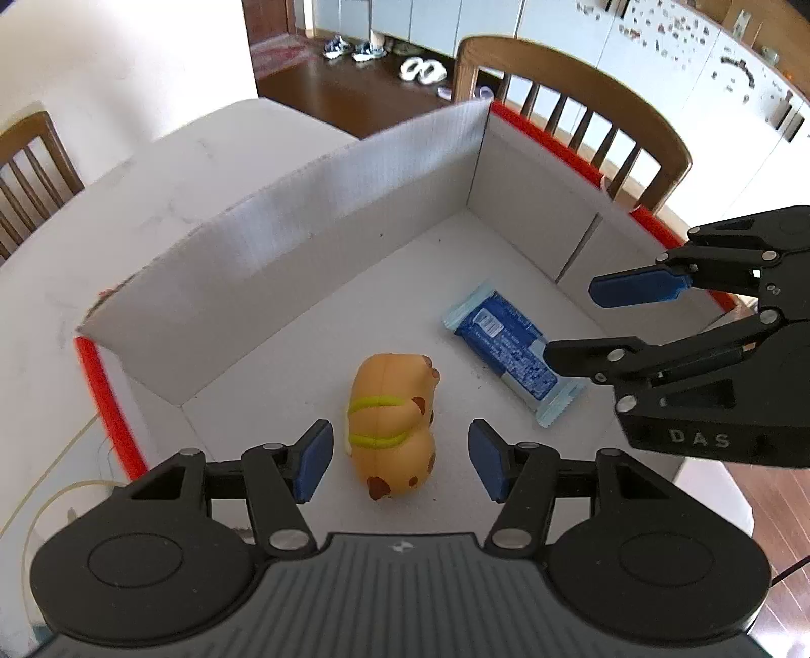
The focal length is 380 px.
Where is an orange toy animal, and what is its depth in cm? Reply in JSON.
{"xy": [392, 425], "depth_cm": 17.7}
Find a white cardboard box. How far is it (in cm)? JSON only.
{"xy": [304, 243], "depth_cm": 20.4}
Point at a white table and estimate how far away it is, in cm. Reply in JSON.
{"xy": [152, 203], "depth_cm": 30.1}
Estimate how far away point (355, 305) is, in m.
0.257
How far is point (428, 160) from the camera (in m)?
0.224
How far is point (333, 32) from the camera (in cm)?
201.7
